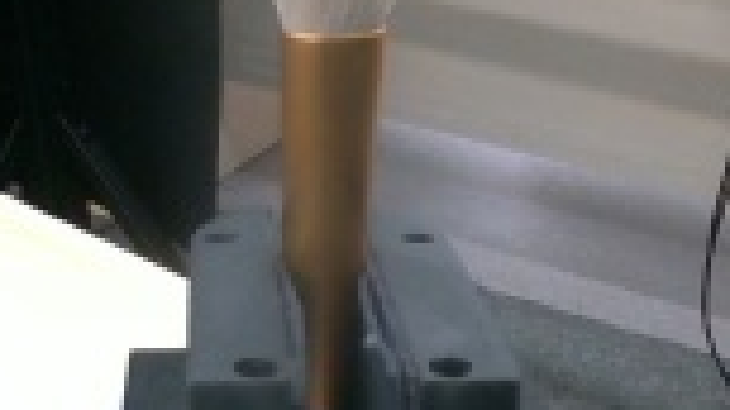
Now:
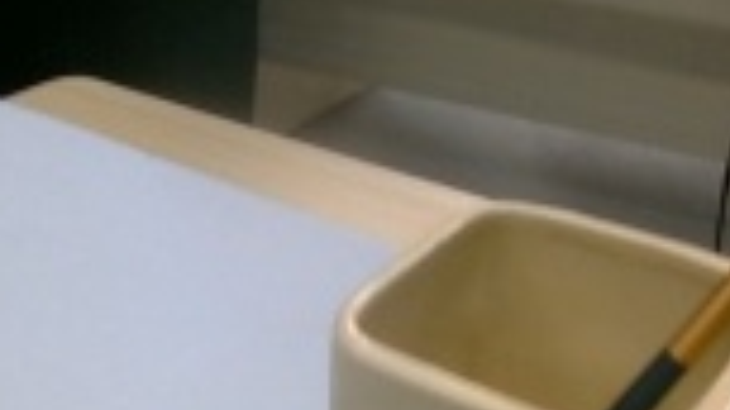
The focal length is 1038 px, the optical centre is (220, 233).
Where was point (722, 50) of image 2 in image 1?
[712, 85]
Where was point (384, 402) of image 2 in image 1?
out of view
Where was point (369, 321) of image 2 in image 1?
out of view
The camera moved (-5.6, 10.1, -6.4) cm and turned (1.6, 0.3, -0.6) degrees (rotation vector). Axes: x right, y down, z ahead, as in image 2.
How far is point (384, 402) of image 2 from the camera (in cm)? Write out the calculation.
Same point in image 1: out of view, so can't triangulate
Estimated depth ≈ 21.5 cm
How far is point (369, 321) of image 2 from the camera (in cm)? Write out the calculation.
Same point in image 1: out of view, so can't triangulate
Estimated depth ≈ 23.5 cm
